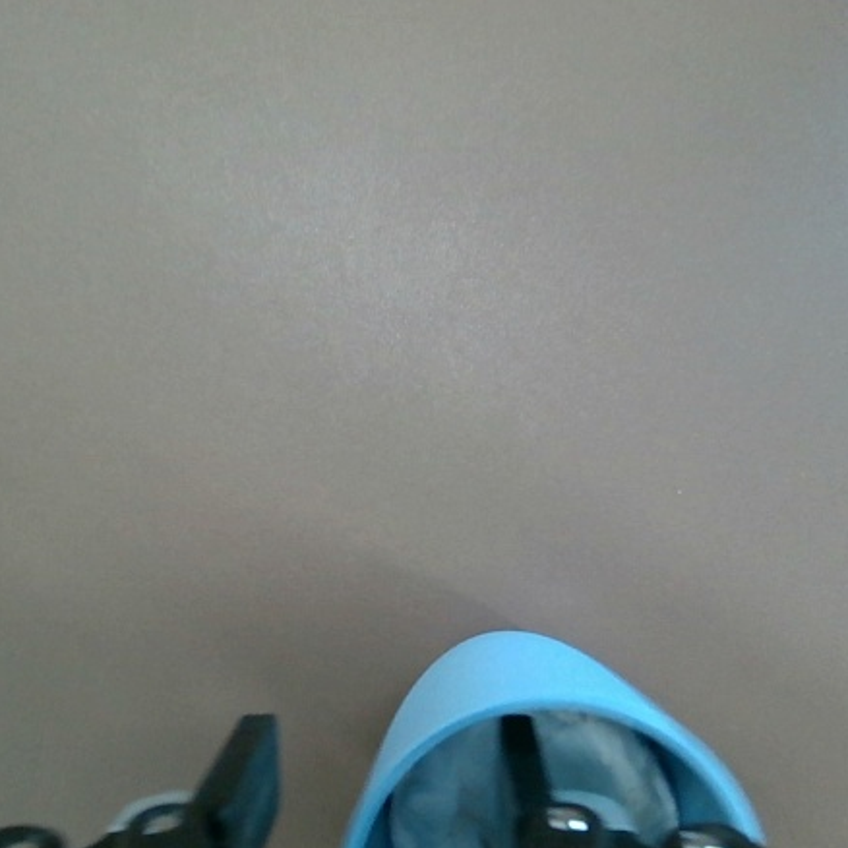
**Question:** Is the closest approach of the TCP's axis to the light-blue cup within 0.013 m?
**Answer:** no

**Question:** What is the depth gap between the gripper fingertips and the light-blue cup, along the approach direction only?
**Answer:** approx. 0.011 m

